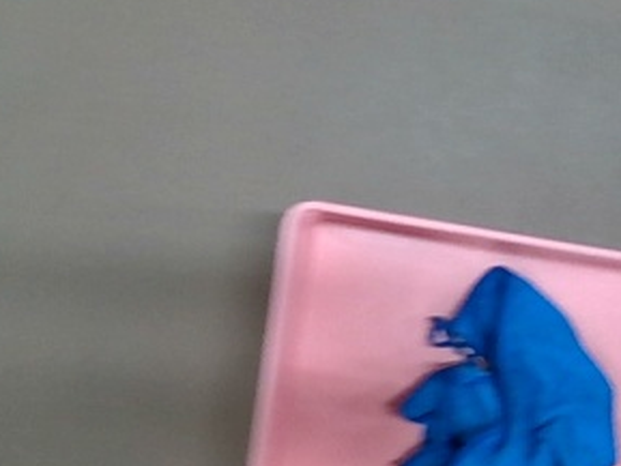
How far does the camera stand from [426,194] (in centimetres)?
54.0

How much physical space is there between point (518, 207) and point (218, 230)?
0.646ft

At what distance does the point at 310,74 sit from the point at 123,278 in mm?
181

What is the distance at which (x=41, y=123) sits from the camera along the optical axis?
556 mm

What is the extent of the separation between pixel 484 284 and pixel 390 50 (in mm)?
162

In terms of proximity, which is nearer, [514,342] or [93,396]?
[514,342]

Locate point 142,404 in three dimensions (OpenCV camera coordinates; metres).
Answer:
(-0.111, 0.116, 0.562)

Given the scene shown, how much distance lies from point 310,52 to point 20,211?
215mm

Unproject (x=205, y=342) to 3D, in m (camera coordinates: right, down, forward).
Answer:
(-0.069, 0.073, 0.557)

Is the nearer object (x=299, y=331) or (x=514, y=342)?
(x=514, y=342)

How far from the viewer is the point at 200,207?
552mm

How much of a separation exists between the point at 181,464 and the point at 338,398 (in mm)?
116

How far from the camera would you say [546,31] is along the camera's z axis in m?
0.528

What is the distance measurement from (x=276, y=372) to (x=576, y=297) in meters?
0.208

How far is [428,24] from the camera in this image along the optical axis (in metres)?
0.534

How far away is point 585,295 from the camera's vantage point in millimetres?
533

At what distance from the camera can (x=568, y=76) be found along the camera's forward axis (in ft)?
1.735

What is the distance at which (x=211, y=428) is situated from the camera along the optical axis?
560 millimetres

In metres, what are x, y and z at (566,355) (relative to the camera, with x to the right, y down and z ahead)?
(0.164, 0.078, 0.516)

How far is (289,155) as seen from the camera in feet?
1.790

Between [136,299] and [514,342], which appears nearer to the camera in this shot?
[514,342]
